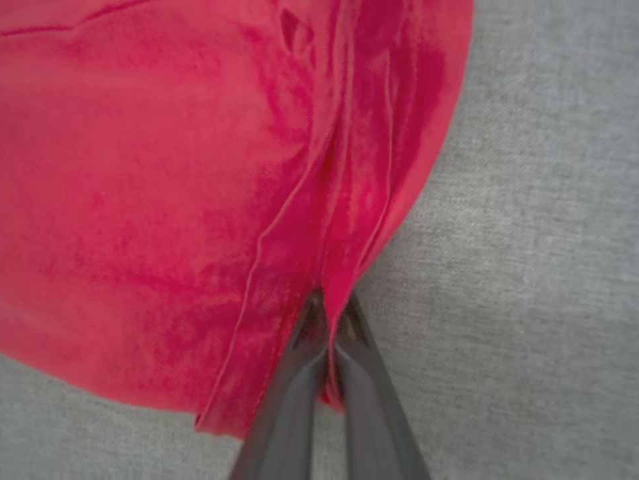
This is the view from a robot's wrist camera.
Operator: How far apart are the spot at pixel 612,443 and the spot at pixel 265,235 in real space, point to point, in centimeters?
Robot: around 11.2 centimeters
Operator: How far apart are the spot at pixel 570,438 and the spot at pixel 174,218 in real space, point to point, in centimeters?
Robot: around 12.7 centimeters
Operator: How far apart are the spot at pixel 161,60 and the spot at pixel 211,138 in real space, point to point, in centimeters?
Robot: around 2.8 centimeters
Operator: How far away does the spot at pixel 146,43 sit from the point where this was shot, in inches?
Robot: around 3.7 inches
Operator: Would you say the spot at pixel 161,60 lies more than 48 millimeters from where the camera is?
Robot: yes
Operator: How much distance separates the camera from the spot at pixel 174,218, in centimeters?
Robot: around 9.4 centimeters
